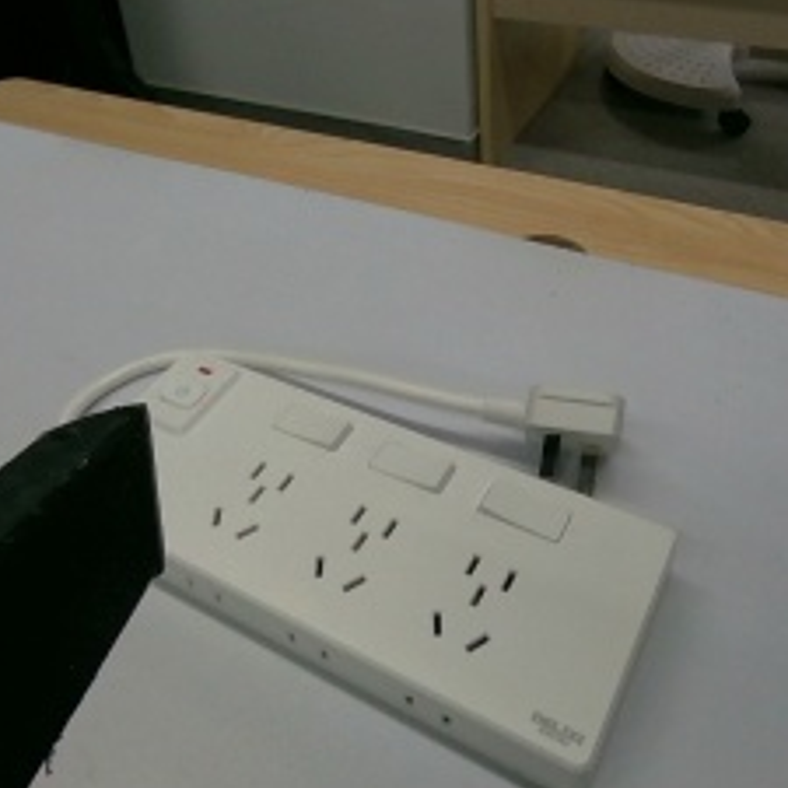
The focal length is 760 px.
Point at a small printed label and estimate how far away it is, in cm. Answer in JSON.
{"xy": [558, 730], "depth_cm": 20.8}
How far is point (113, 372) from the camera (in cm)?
35.0
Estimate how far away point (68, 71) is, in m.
1.402
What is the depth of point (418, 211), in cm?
47.7
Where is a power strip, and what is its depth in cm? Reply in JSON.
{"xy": [450, 583], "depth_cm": 24.1}
